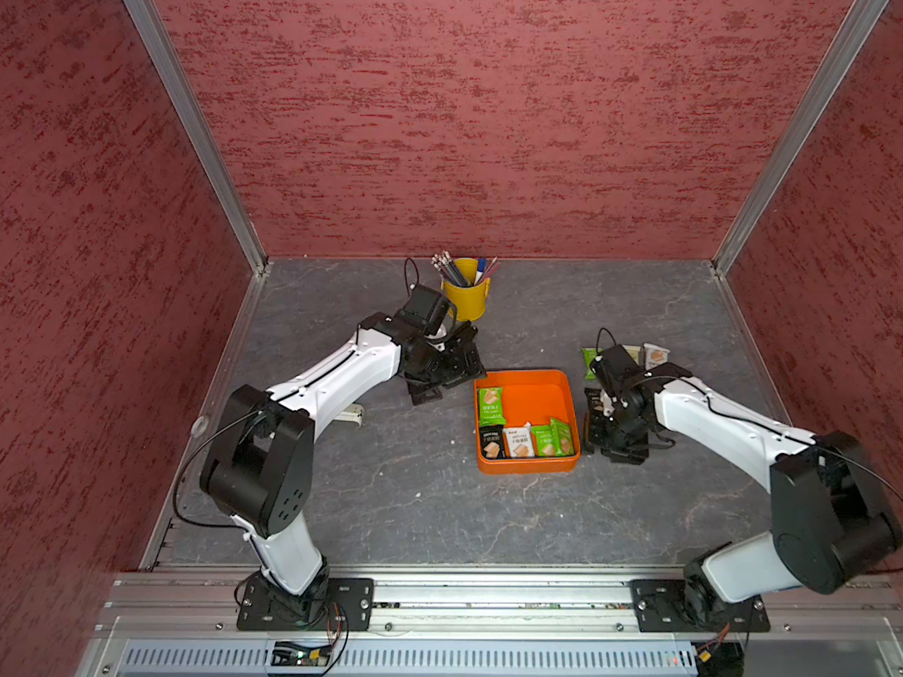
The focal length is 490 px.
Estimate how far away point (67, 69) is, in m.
0.677
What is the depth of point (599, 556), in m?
0.804
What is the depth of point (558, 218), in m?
1.170
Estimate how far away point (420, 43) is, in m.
0.852
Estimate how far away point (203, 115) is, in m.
0.963
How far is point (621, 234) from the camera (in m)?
1.210
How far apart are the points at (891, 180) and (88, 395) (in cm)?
128.6
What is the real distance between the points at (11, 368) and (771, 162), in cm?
133.4
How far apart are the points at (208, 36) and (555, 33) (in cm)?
60.9
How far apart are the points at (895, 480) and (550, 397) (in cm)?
56.3
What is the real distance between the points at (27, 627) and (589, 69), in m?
1.186
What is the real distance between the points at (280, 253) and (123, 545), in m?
0.711
